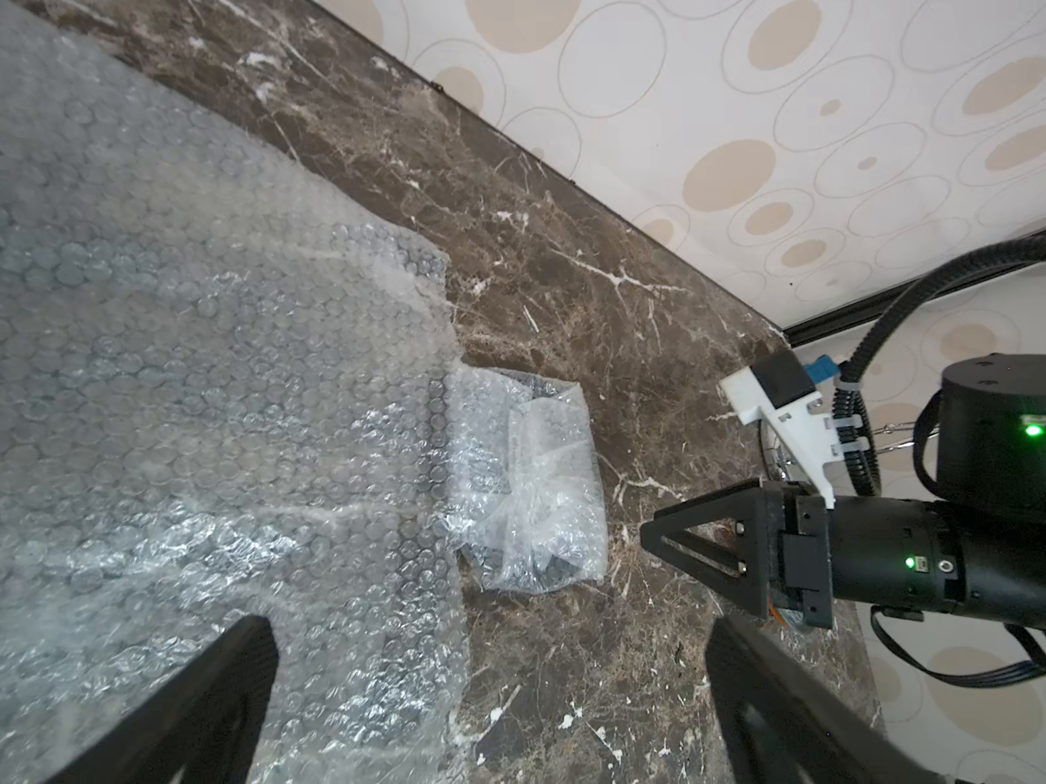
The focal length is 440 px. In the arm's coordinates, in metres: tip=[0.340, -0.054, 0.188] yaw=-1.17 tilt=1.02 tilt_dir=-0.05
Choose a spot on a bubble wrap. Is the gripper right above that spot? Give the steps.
Bubble wrap: at (522, 510)
Going straight down, the gripper lands at: (290, 614)
Error right in the picture ≈ 0.134 m
Error up in the picture ≈ 0.057 m
Picture right, in the arm's axes = (cos(yaw), sin(yaw)) = (cos(-1.17), sin(-1.17)) = (0.390, -0.921)
Picture up, in the arm's axes = (-sin(yaw), cos(yaw)) = (0.921, 0.390)
Move = error right × picture right + error up × picture up = 0.134 × (0.390, -0.921) + 0.057 × (0.921, 0.390) = (0.105, -0.101) m
New position = tip + move = (0.340, -0.054) + (0.105, -0.101) = (0.445, -0.155) m
Distance to move = √(0.105² + (-0.101)²) = 0.146 m
Lined up (within 0.02 m)? 0.146 ≥ 0.02, so no
